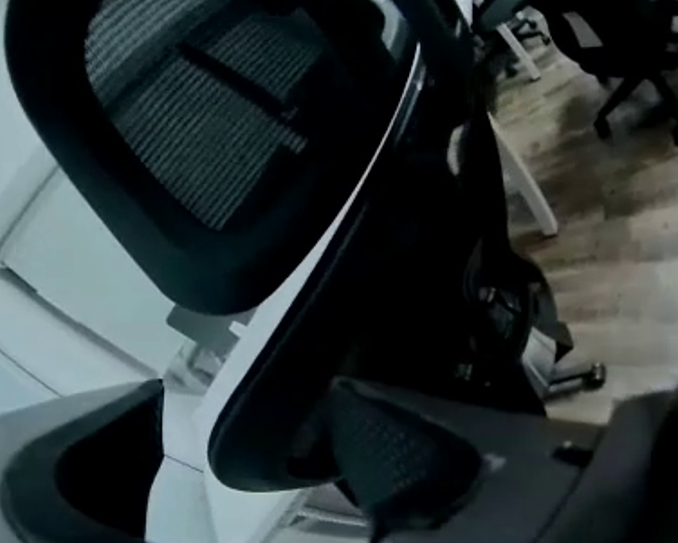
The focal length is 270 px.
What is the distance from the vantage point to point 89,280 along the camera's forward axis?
0.751 meters

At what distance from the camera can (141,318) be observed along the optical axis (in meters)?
0.867

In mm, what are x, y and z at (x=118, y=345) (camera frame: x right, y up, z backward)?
(-828, -316, -811)

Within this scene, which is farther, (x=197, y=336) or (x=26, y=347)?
(x=197, y=336)

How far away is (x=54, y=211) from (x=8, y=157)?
289 millimetres

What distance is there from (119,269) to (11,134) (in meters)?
0.716

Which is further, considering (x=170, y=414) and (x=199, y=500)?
(x=170, y=414)

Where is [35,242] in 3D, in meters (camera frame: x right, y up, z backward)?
(-1.141, 0.091, -0.616)

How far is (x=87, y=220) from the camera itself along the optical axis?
0.745 meters

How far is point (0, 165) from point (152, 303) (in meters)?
0.825

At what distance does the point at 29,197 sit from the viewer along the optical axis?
0.588 meters

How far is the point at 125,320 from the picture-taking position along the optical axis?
2.725 feet

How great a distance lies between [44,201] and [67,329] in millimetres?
546

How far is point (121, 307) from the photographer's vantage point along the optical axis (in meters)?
0.824

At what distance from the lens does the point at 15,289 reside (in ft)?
1.869

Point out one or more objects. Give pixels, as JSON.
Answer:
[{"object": "chair", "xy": [192, 114]}]

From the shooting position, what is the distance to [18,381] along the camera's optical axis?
0.316 m
